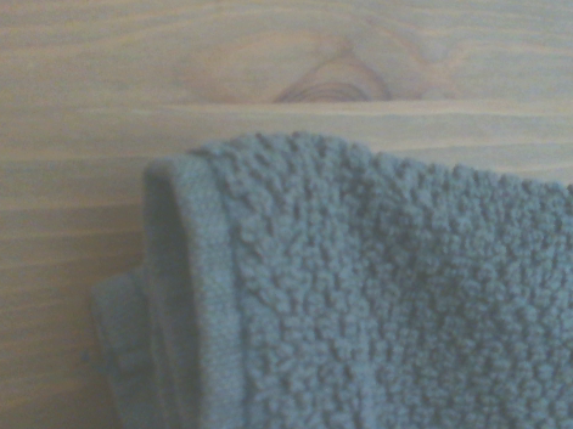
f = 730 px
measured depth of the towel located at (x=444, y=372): 0.135 m.
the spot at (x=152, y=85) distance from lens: 0.139 m.
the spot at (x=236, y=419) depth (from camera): 0.106 m.
